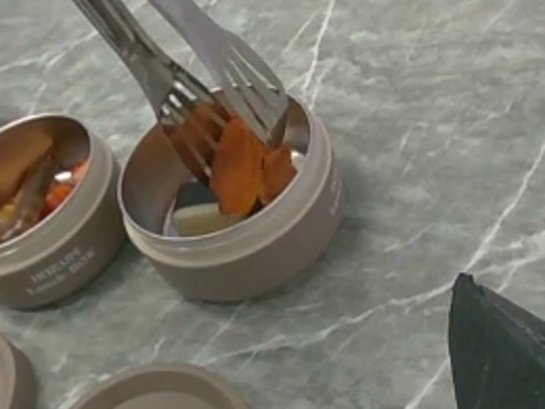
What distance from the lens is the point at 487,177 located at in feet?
1.406

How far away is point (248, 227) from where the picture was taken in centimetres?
38.7

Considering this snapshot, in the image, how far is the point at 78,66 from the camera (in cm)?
64.1

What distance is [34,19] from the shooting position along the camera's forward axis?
0.715 metres

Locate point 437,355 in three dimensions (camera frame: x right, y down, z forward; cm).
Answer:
(7.3, 6.7, 37.1)

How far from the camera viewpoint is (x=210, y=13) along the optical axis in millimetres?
623

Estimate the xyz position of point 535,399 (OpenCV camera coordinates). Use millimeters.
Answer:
(33, 25, 106)

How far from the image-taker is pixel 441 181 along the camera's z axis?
437mm

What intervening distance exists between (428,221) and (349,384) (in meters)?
0.097

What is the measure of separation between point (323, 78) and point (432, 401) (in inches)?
9.41

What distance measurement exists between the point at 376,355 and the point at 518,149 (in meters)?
0.137

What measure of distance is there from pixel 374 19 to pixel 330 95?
0.071 metres

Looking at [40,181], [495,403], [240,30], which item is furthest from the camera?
[240,30]

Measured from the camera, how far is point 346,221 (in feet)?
1.447

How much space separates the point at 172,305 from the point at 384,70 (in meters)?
0.195

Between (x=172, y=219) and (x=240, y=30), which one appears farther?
(x=240, y=30)

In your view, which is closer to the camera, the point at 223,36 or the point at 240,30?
the point at 223,36

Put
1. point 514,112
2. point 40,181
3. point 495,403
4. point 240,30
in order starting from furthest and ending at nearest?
point 240,30
point 40,181
point 514,112
point 495,403

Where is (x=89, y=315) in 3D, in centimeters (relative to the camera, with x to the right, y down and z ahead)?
(-10.3, 6.2, 45.9)

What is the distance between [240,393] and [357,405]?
53 millimetres

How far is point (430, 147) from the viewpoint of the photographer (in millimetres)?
456

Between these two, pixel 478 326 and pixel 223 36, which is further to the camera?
pixel 223 36

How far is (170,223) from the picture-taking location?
1.478 ft
